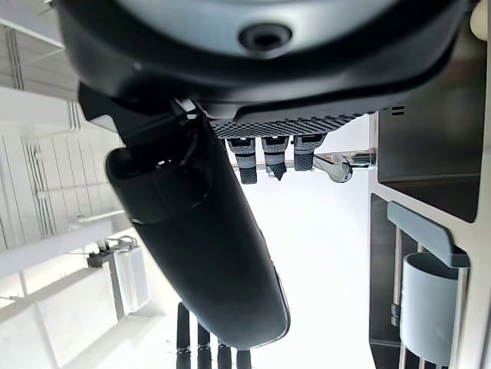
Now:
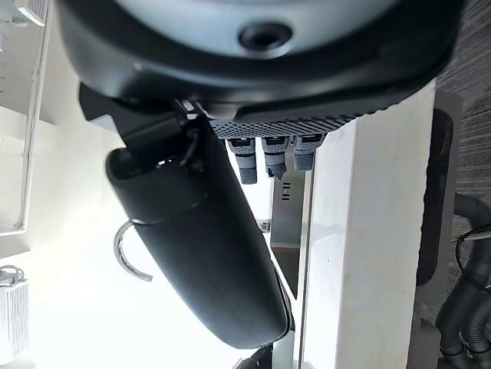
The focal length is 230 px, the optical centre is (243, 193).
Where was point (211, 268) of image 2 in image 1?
on the gripper
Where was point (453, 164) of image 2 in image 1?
out of view
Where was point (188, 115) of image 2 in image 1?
on the gripper
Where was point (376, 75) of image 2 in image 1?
on the gripper
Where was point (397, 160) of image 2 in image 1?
out of view
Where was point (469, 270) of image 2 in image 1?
out of view
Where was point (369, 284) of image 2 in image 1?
out of view
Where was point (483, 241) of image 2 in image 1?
out of view
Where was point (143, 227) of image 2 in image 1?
on the gripper
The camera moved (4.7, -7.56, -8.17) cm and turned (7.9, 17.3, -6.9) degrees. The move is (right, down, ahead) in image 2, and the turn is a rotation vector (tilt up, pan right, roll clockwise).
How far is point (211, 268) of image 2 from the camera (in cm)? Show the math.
In image 1: it moves with the camera, so can't triangulate
Estimated depth ~ 6.7 cm
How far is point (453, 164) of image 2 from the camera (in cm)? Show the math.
In image 1: out of view, so can't triangulate
Estimated depth ~ 29.7 cm
